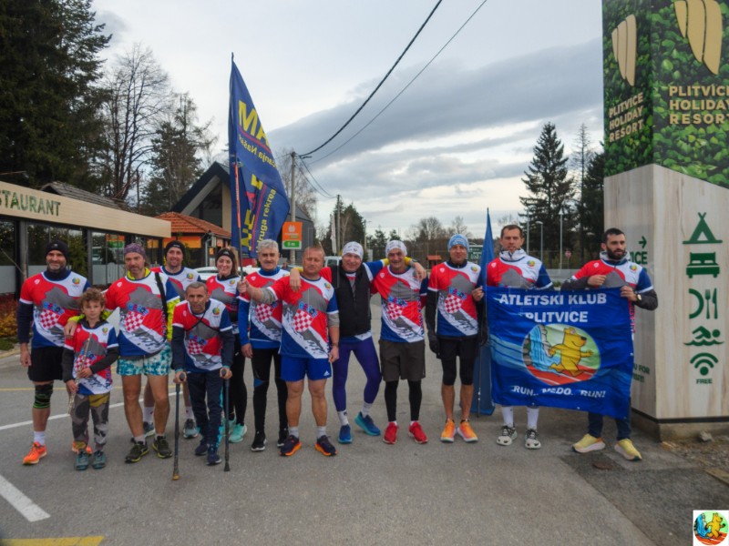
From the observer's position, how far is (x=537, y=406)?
4949 mm

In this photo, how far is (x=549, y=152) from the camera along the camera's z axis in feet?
238

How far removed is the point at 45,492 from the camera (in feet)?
12.7

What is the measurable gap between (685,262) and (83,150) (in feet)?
99.2

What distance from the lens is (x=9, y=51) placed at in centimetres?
2152

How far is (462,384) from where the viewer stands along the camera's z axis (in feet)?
17.2

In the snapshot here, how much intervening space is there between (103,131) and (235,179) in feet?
105

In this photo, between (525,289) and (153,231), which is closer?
(525,289)

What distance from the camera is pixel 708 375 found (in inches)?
193

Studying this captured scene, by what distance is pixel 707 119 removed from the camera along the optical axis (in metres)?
4.92

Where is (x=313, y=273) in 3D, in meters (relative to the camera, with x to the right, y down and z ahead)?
(-0.48, 0.00, 4.75)

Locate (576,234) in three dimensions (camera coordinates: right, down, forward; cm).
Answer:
(2853, -521, 6819)

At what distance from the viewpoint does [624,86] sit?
5.37 m

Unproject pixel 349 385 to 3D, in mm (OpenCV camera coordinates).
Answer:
(-224, 1679, 7555)

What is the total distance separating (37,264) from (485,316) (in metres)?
16.2

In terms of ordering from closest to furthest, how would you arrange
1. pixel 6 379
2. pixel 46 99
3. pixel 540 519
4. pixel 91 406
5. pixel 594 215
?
pixel 540 519
pixel 91 406
pixel 6 379
pixel 46 99
pixel 594 215

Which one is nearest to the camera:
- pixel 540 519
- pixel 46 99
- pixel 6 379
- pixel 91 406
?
pixel 540 519

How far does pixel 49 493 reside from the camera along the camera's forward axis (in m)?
3.85

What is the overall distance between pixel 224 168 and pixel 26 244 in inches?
749

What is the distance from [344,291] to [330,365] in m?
0.73

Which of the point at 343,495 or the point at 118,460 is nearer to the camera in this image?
the point at 343,495

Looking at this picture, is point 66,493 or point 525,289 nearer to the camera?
point 66,493

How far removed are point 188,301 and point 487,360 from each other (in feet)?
11.5
